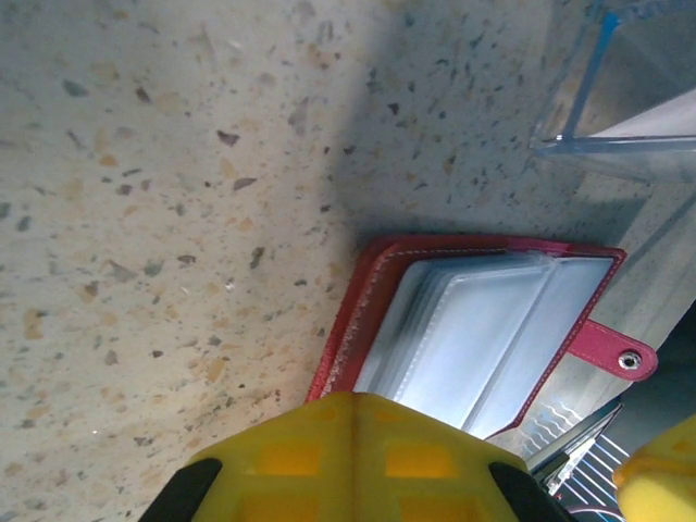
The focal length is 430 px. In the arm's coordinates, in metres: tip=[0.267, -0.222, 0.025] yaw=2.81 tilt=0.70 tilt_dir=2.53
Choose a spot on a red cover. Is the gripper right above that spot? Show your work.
Red cover: at (385, 260)
Spot straight below the gripper: (323, 382)
Error right in the image ≈ 0.014 m
Error up in the image ≈ 0.032 m
Image right, in the arm's axes = (cos(yaw), sin(yaw)) = (cos(2.81), sin(2.81)) = (-0.946, 0.326)
Image up, in the arm's axes = (-sin(yaw), cos(yaw)) = (-0.326, -0.946)
Move = error right × image right + error up × image up = 0.014 × (-0.946, 0.326) + 0.032 × (-0.326, -0.946) = (-0.024, -0.026) m
Goal = tip + move = (0.267, -0.222) + (-0.024, -0.026) = (0.243, -0.248) m
Length of the move = √((-0.024)² + (-0.026)²) = 0.035 m
Lined up (within 0.02 m)? 0.035 ≥ 0.02, so no
